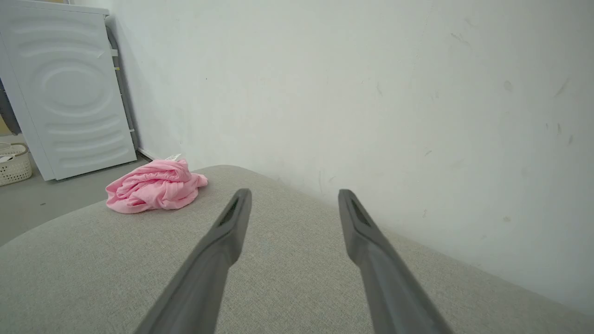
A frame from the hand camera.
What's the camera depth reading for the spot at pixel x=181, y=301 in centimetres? 6 cm
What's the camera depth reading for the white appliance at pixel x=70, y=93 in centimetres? 118 cm
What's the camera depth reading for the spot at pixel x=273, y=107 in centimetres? 67 cm
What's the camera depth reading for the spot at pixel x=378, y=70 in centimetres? 45 cm
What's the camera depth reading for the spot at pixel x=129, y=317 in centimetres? 23 cm
